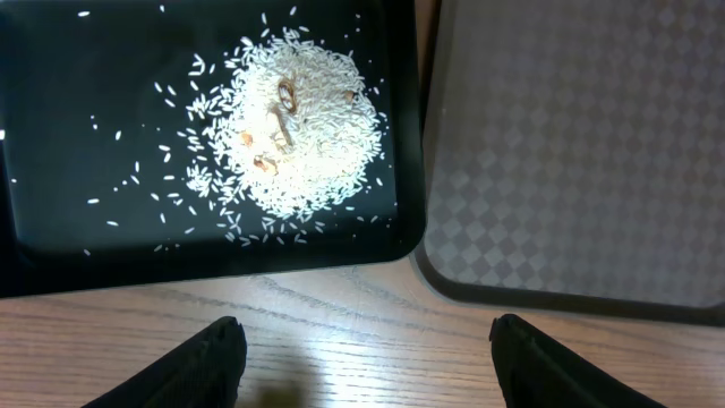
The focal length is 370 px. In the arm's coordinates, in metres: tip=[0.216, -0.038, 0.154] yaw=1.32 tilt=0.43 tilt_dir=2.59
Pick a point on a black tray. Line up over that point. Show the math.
Black tray: pixel (84, 64)
Going straight down, the gripper lands at: (332, 241)
Error right in the picture ≈ -0.160 m
Error up in the picture ≈ 0.116 m
Picture right, in the arm's axes = (cos(yaw), sin(yaw)) = (cos(1.32), sin(1.32)) = (0.248, 0.969)
Picture up, in the arm's axes = (-sin(yaw), cos(yaw)) = (-0.969, 0.248)
Move = error right × picture right + error up × picture up = -0.160 × (0.248, 0.969) + 0.116 × (-0.969, 0.248) = (-0.152, -0.126) m
New position = tip + move = (0.216, -0.038) + (-0.152, -0.126) = (0.064, -0.164) m
Length of the move = √((-0.152)² + (-0.126)²) = 0.197 m
Lined up to begin with (within 0.02 m)? 0.197 ≥ 0.02, so no
